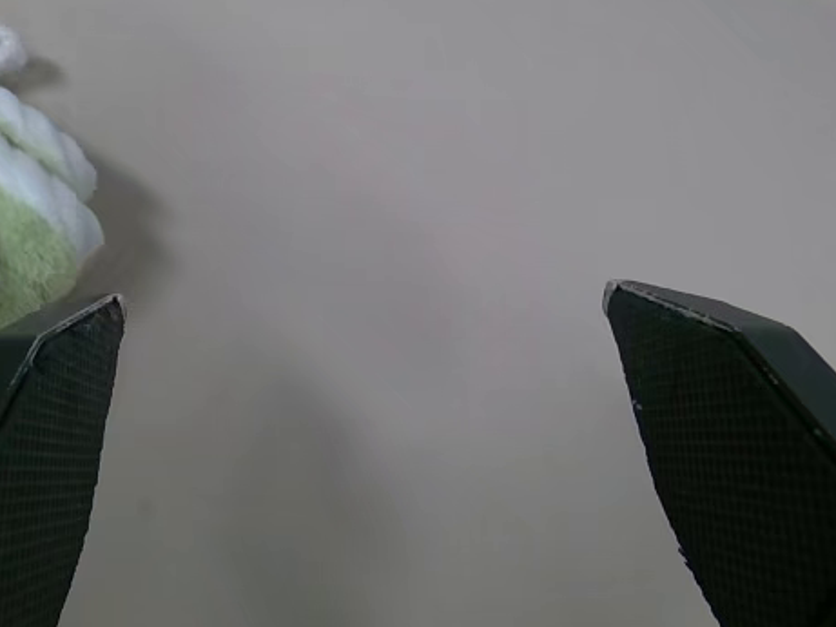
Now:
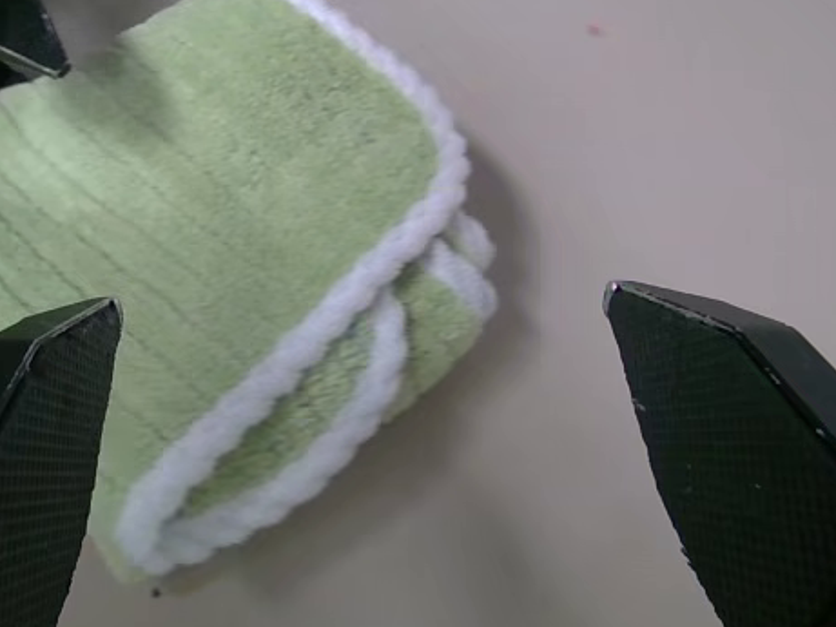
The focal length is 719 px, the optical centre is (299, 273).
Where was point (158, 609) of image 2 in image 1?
out of view
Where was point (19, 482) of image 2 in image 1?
on the gripper
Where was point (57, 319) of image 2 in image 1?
on the gripper
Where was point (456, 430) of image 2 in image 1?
hidden
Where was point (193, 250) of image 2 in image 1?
out of view
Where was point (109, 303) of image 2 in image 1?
on the gripper
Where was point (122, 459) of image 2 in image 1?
out of view
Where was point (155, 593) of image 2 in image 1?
out of view
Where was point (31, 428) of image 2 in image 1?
on the gripper
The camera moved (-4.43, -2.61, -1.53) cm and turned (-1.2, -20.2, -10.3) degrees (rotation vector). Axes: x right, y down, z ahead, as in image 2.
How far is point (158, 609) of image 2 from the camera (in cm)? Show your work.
Match in image 1: out of view, so can't triangulate
Depth ≈ 15.1 cm
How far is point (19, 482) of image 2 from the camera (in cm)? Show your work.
Match in image 1: it moves with the camera, so can't triangulate
Depth ≈ 6.8 cm
